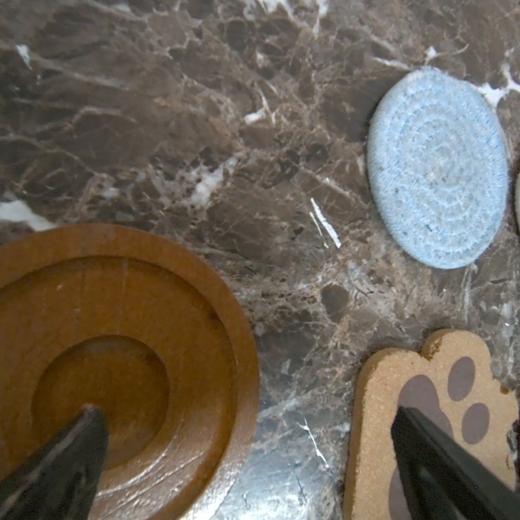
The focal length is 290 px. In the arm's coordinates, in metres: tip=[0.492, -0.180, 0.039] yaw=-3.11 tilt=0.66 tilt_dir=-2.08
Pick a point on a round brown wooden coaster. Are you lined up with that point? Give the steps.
Round brown wooden coaster: pixel (87, 315)
Where the gripper would land if lowered straight down: (232, 411)
Offset right in the picture ≈ -0.048 m
Offset up in the picture ≈ 0.035 m
Picture right, in the arm's axes = (cos(yaw), sin(yaw)) = (cos(-3.11), sin(-3.11)) = (-1.000, -0.032)
Picture up, in the arm's axes = (-sin(yaw), cos(yaw)) = (0.032, -1.000)
Move = offset right × picture right + offset up × picture up = -0.048 × (-1.000, -0.032) + 0.035 × (0.032, -1.000) = (0.049, -0.033) m
New position = tip + move = (0.492, -0.180) + (0.049, -0.033) = (0.541, -0.213) m
Distance to move = √(0.049² + (-0.033)²) = 0.059 m
Lined up (within 0.02 m)? 0.059 ≥ 0.02, so no
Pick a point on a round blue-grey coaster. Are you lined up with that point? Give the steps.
Round blue-grey coaster: pixel (437, 159)
Where the gripper would land if lowered straight down: (232, 411)
Offset right in the picture ≈ 0.120 m
Offset up in the picture ≈ 0.108 m
Picture right, in the arm's axes = (cos(yaw), sin(yaw)) = (cos(-3.11), sin(-3.11)) = (-1.000, -0.032)
Picture up, in the arm's axes = (-sin(yaw), cos(yaw)) = (0.032, -1.000)
Move = offset right × picture right + offset up × picture up = 0.120 × (-1.000, -0.032) + 0.108 × (0.032, -1.000) = (-0.117, -0.112) m
New position = tip + move = (0.492, -0.180) + (-0.117, -0.112) = (0.375, -0.292) m
Distance to move = √((-0.117)² + (-0.112)²) = 0.162 m
Lined up (within 0.02 m)? 0.162 ≥ 0.02, so no
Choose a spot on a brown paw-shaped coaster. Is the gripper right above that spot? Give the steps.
Brown paw-shaped coaster: pixel (443, 381)
Where the gripper would land if lowered straight down: (232, 411)
Offset right in the picture ≈ 0.117 m
Offset up in the picture ≈ -0.005 m (as if seen from straight overhead; perspective puts the point's pixel above the landing spot)
Picture right, in the arm's axes = (cos(yaw), sin(yaw)) = (cos(-3.11), sin(-3.11)) = (-1.000, -0.032)
Picture up, in the arm's axes = (-sin(yaw), cos(yaw)) = (0.032, -1.000)
Move = offset right × picture right + offset up × picture up = 0.117 × (-1.000, -0.032) + (-0.005) × (0.032, -1.000) = (-0.117, 0.001) m
New position = tip + move = (0.492, -0.180) + (-0.117, 0.001) = (0.375, -0.179) m
Distance to move = √((-0.117)² + 0.001²) = 0.117 m
Lined up (within 0.02 m)? 0.117 ≥ 0.02, so no
